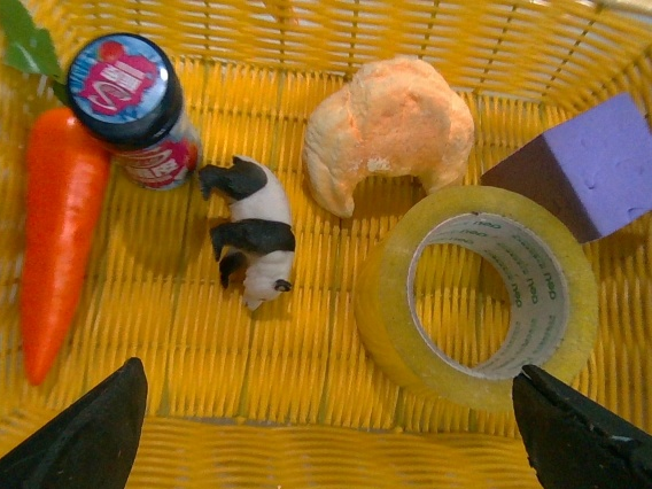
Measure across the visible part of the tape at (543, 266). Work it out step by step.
Actual size ≈ 10.6 cm
Edges: (454, 401), (504, 190)
Size in pixels = √((504 − 454)² + (401 − 190)²) = 217 px
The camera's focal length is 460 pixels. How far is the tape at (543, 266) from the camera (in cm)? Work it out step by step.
Distance from the camera = focal length × actual size / size in pixels = 460 × 10.6 / 217 = 22.5 cm
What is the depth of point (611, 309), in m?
0.266
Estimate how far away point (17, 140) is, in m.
0.226
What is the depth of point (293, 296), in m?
0.259
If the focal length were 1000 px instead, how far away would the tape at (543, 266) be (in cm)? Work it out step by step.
Distance from the camera = focal length × actual size / size in pixels = 1000 × 10.6 / 217 = 48.8 cm
